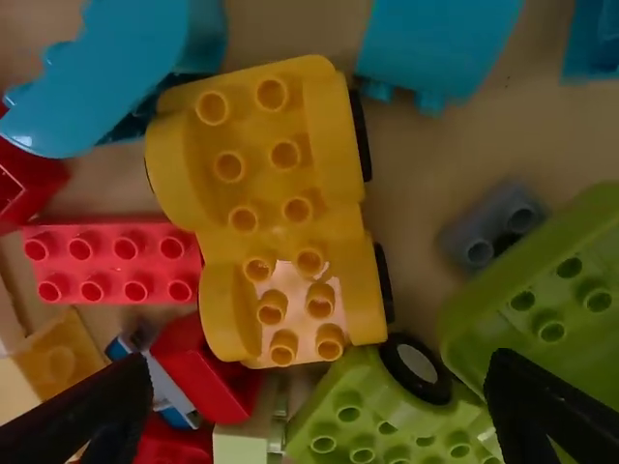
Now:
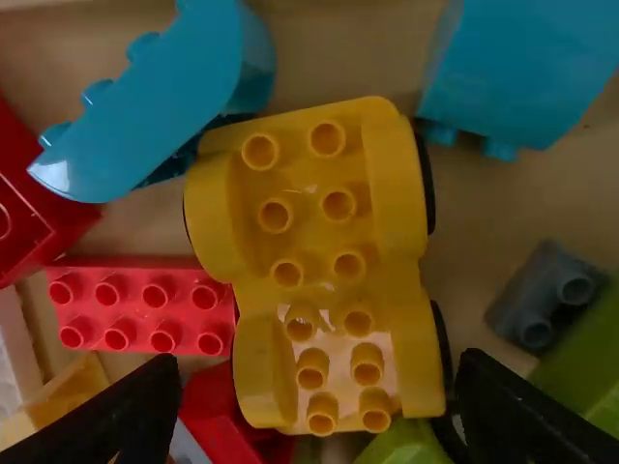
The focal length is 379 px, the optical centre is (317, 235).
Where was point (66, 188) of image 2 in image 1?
[31, 144]
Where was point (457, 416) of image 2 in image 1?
[402, 345]
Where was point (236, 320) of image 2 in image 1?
[202, 267]
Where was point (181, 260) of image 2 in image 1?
[149, 216]
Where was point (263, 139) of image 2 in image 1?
[214, 96]
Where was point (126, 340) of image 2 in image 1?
[101, 292]
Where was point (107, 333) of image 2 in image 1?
[83, 286]
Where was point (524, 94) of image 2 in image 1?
[442, 49]
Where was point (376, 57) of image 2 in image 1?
[319, 19]
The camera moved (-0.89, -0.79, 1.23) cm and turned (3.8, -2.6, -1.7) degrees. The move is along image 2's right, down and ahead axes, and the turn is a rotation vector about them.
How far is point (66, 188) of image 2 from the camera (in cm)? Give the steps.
In image 1: (31, 144)
Lens distortion: small
Without the rotation = (31, 144) rotated by (-3.8, 2.6, 1.7) degrees = (63, 165)
Shift in y = 165 - 188 = -23 px
Pixels from centre = 165 - 235 = -70 px
Depth = (focal length · move down - pixels from centre · move ahead) / shift = (379 · (-0.79) - (-70) · 1.23) / (-23) = (-299.41 - (-86.1)) / (-23) = -213.31 / (-23) = 9.3 cm
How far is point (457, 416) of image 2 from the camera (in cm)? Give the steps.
In image 1: (402, 345)
Lens distortion: small
Without the rotation = (402, 345) rotated by (-3.8, 2.6, 1.7) degrees = (419, 377)
Shift in y = 377 - 416 = -39 px
Pixels from centre = 377 - 235 = 142 px
Depth = (focal length · move down - pixels from centre · move ahead) / shift = (379 · (-0.79) - 142 · 1.23) / (-39) = (-299.41 - 174.66) / (-39) = -474.07 / (-39) = 12.2 cm
